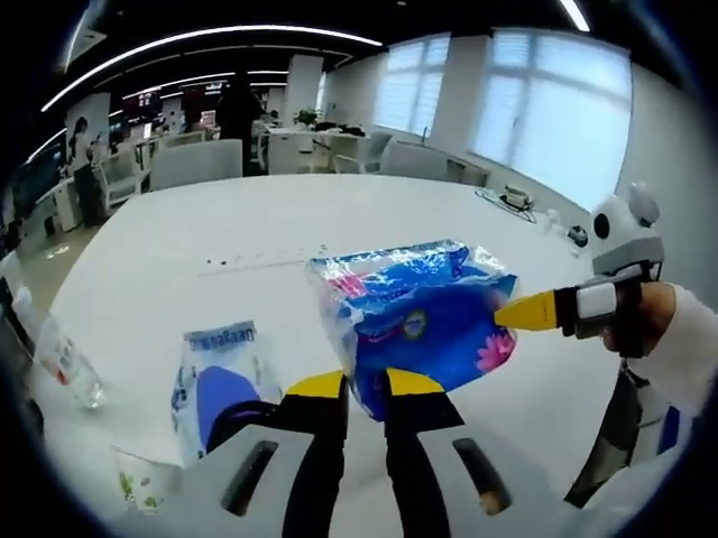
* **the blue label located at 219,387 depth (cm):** 19.4
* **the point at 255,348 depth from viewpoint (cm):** 24.4
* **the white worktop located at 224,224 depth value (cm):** 48.9
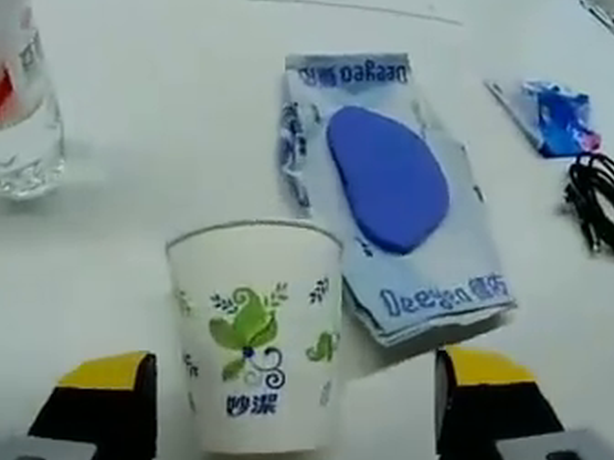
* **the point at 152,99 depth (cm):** 24.4
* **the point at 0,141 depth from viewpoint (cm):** 13.9
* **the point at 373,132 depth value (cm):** 25.3
